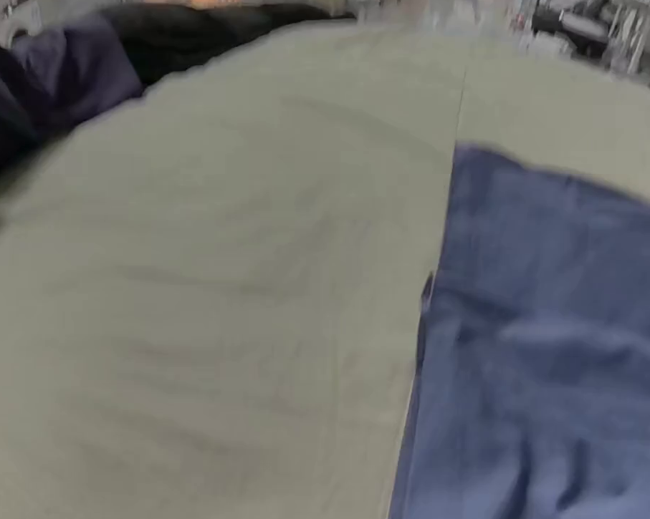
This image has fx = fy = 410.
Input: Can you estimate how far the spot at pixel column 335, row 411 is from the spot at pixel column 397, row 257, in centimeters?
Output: 9.9 cm
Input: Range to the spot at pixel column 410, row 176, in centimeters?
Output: 29.2 cm
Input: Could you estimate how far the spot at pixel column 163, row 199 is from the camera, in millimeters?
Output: 294 mm
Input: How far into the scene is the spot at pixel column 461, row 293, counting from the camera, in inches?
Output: 7.9 in
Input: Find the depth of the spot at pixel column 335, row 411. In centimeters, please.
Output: 15.7 cm
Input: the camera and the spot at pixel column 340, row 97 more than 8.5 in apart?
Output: yes
